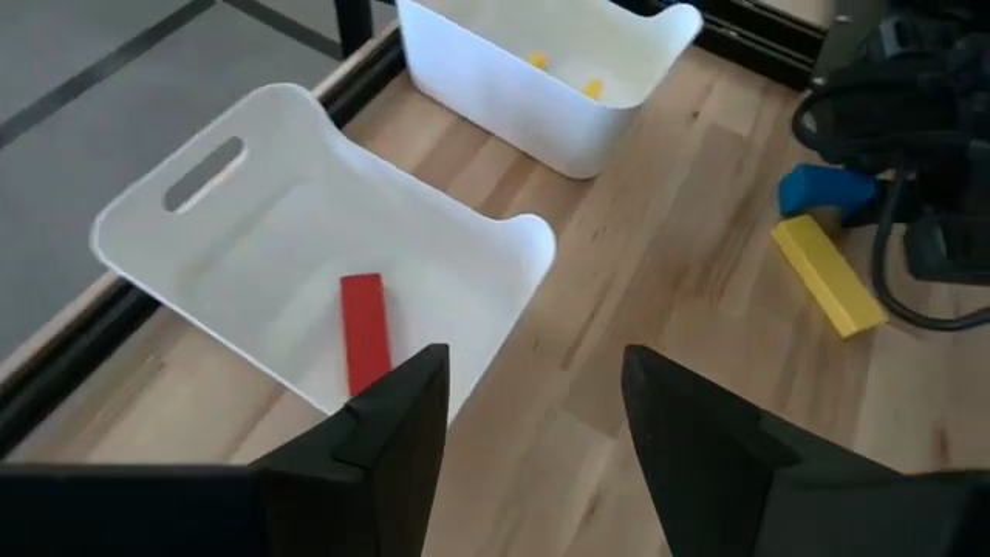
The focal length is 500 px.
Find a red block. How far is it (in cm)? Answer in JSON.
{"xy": [362, 291], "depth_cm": 30.1}
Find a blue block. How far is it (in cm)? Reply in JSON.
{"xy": [815, 186], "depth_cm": 36.7}
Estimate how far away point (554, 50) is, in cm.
43.5
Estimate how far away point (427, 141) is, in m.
0.381
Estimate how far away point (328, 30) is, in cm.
171.3
